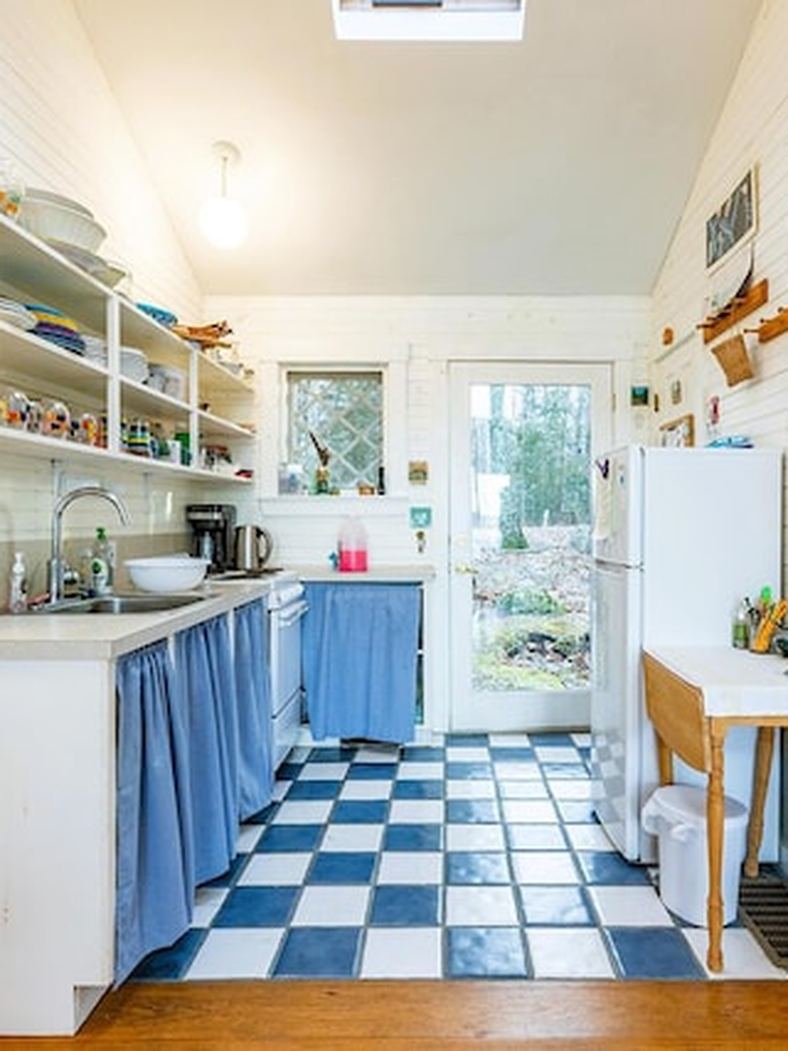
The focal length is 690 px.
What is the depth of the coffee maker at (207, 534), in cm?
357.6
